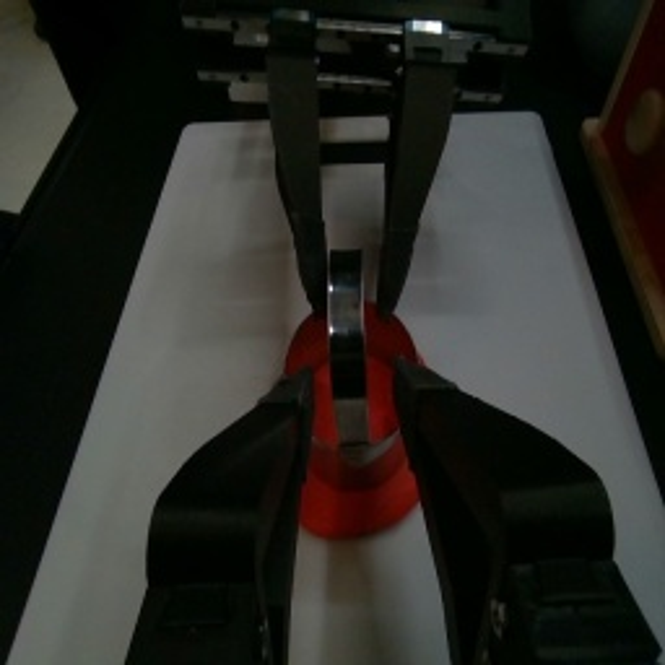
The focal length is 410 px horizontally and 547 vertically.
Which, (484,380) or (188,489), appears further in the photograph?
(484,380)

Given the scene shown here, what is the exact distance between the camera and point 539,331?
224 millimetres

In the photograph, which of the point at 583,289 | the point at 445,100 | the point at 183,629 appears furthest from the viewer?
the point at 583,289

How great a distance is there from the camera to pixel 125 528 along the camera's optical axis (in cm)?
18.8

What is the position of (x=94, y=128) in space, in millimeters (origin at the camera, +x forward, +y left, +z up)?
(335, 197, 127)

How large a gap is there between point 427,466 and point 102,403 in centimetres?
18.3

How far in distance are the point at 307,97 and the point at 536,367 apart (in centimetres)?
15.4

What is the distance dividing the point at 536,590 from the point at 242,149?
298 mm

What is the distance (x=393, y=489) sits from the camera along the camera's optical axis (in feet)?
0.583

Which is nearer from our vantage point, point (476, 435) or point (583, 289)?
point (476, 435)

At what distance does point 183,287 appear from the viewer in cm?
25.3

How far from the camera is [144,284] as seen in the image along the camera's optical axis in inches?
10.08

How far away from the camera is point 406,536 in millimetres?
180

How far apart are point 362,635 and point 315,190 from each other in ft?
0.456

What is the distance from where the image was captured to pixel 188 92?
13.79 inches

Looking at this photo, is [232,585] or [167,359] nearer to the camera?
[232,585]

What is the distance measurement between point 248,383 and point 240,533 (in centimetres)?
15.2

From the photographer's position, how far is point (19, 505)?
7.74 inches

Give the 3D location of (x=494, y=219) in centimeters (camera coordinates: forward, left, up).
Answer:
(26.6, -10.7, 5.6)

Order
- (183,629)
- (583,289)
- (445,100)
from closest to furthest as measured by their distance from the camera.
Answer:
(183,629) < (445,100) < (583,289)

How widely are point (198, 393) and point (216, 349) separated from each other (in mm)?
22

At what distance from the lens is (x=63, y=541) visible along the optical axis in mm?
188

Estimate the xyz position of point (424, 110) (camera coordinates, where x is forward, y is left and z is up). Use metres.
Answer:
(0.170, -0.039, 0.070)
